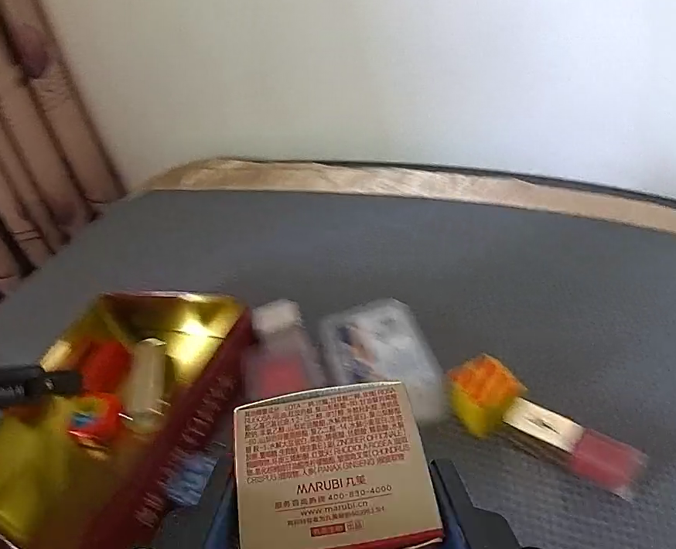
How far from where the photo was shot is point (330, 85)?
577 millimetres

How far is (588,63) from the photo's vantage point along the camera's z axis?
0.403 meters

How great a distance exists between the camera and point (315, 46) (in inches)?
21.56

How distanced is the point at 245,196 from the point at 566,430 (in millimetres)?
512

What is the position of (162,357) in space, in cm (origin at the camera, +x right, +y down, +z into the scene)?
(-14.7, 6.6, 37.4)

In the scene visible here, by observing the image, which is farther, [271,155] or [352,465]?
[271,155]

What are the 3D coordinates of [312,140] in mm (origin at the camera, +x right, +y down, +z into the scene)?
(-35, -189, 651)

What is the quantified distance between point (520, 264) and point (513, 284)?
1.14 inches

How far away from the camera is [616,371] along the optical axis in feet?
0.932

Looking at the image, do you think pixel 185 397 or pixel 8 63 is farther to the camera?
pixel 8 63

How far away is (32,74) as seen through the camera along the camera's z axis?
2.468ft

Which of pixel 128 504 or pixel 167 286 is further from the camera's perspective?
pixel 167 286

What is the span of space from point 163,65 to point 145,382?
0.567 m

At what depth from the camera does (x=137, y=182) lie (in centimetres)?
93.4

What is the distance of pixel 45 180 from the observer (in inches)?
33.15

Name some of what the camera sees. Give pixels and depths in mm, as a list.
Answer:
- grey textured mat (647,364): 281 mm

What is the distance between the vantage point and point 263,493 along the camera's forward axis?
3.68 inches

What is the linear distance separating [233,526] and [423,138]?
0.540m
